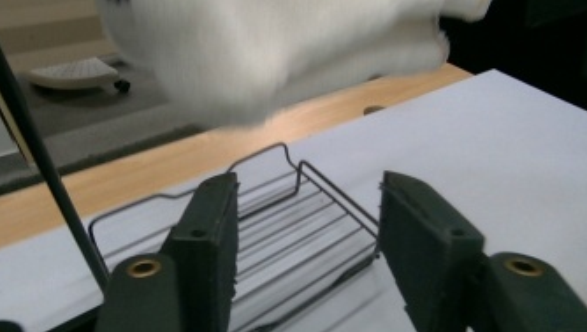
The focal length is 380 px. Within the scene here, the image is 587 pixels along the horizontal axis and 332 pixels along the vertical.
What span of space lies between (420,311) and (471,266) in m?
0.02

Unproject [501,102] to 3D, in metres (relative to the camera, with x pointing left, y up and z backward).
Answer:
(-0.312, 0.094, -0.593)

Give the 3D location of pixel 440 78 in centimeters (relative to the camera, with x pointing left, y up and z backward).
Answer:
(-25.0, 15.0, -67.3)

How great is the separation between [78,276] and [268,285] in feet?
0.51

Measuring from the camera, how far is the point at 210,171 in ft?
1.37

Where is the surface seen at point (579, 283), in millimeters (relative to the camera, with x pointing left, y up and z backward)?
(-247, -103, -340)

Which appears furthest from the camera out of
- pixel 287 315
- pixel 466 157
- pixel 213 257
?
pixel 466 157

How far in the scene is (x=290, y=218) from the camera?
1.218 feet

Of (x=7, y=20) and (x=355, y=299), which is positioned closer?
(x=355, y=299)

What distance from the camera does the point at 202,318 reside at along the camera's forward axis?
0.243 ft

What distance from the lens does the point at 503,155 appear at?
0.48 metres

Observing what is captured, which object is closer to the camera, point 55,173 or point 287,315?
point 55,173

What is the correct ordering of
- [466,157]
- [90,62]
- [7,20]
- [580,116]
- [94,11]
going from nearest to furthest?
[466,157] < [580,116] < [7,20] < [94,11] < [90,62]

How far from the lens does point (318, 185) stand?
387mm

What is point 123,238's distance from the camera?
1.097 feet

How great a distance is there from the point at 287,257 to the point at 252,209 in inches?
2.58

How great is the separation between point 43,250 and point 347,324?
264mm

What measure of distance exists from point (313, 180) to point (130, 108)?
1.43 m

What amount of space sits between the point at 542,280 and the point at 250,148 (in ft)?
1.40

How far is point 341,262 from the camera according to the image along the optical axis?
33.5 cm

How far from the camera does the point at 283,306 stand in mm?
297

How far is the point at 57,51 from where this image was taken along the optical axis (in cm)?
118.0

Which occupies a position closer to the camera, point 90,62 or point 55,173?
point 55,173
